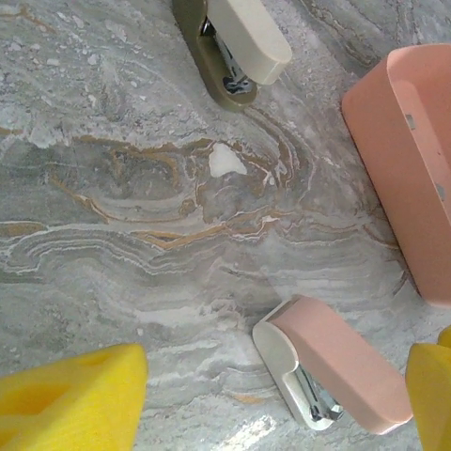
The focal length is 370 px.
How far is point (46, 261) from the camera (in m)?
0.130
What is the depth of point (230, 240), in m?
0.178
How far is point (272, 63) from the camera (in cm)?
16.4
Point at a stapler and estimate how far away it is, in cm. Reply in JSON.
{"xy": [241, 51], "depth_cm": 16.7}
